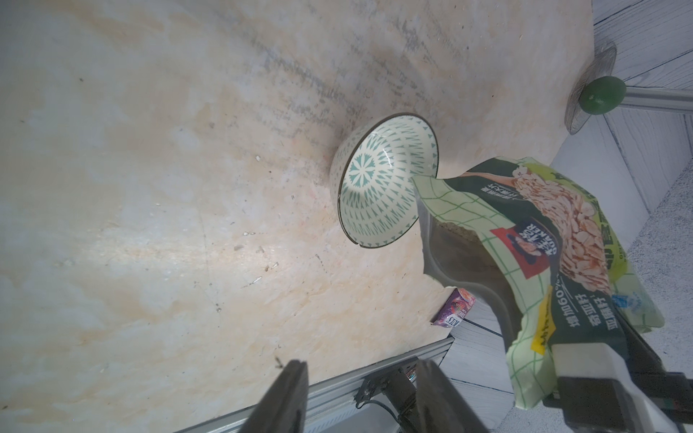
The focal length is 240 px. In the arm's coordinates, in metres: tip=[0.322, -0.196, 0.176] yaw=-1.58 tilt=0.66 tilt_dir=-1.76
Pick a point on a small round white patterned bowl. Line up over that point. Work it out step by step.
Small round white patterned bowl: at (388, 152)
Where the gripper would land: (237, 203)
Error right in the picture ≈ 0.149 m
Error up in the picture ≈ 0.017 m
Picture right, in the arm's axes = (cos(yaw), sin(yaw)) = (cos(-1.58), sin(-1.58)) = (-0.009, -1.000)
Picture up, in the arm's axes = (-sin(yaw), cos(yaw)) = (1.000, -0.009)
Move = error right × picture right + error up × picture up = 0.149 × (-0.009, -1.000) + 0.017 × (1.000, -0.009) = (0.016, -0.149) m
Target = tip + move = (0.322, -0.196) + (0.016, -0.149) = (0.338, -0.345) m
Distance to move = √(0.016² + (-0.149)²) = 0.150 m
Lined up before moving (within 0.02 m)? 0.150 ≥ 0.02, so no
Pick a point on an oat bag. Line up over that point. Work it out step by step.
Oat bag: at (537, 221)
Where the gripper would land: (237, 203)
Error right in the picture ≈ 0.162 m
Error up in the picture ≈ 0.002 m
Picture right, in the arm's axes = (cos(yaw), sin(yaw)) = (cos(-1.58), sin(-1.58)) = (-0.009, -1.000)
Picture up, in the arm's axes = (-sin(yaw), cos(yaw)) = (1.000, -0.009)
Move = error right × picture right + error up × picture up = 0.162 × (-0.009, -1.000) + 0.002 × (1.000, -0.009) = (0.001, -0.162) m
Target = tip + move = (0.322, -0.196) + (0.001, -0.162) = (0.323, -0.358) m
Distance to move = √(0.001² + (-0.162)²) = 0.162 m
Lined up before moving (within 0.02 m)? 0.162 ≥ 0.02, so no
